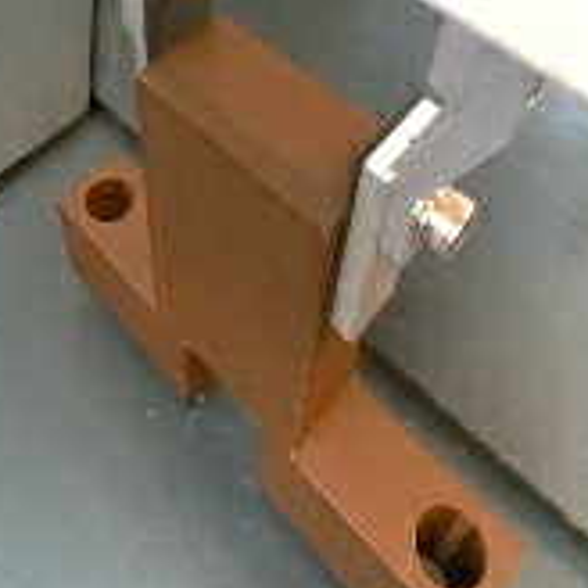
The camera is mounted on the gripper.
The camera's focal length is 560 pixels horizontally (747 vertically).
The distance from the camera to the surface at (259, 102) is 147 millimeters.
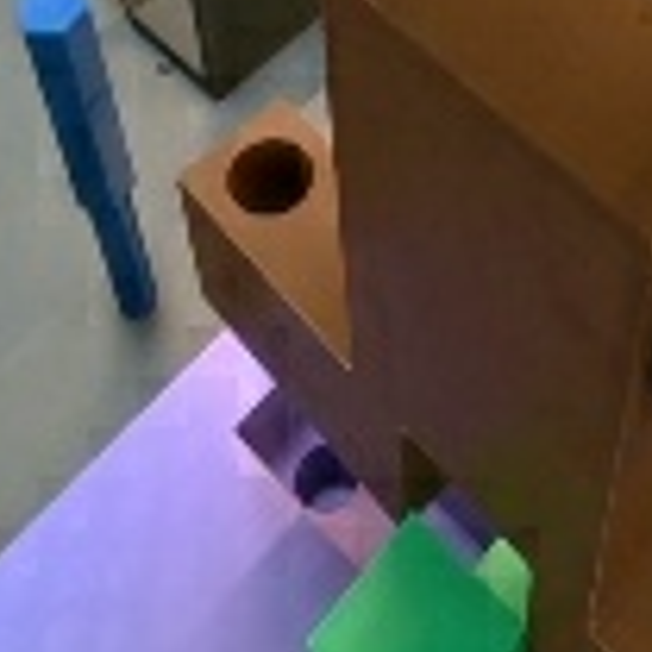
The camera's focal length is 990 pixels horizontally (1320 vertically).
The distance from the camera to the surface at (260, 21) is 430 millimeters.
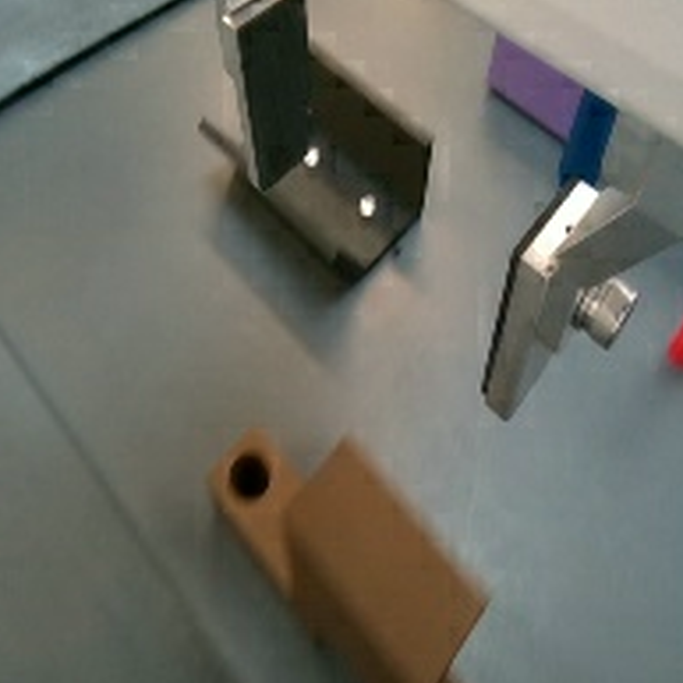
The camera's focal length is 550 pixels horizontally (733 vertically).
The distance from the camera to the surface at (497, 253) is 359 millimeters.
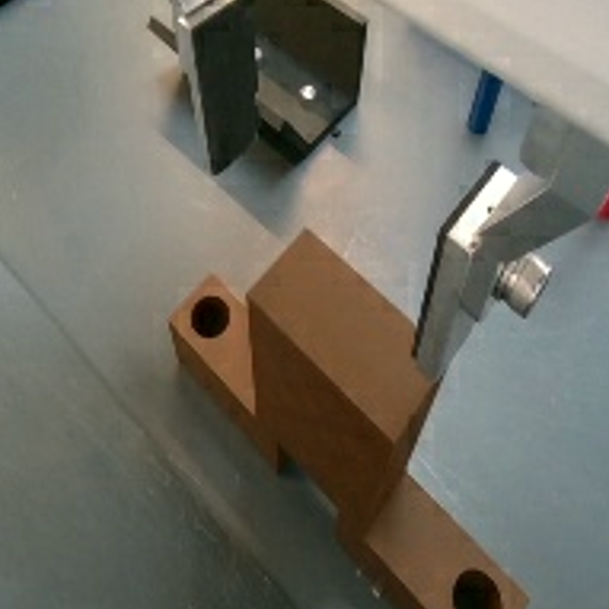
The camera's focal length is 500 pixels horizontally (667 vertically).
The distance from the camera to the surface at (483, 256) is 109 millimeters.
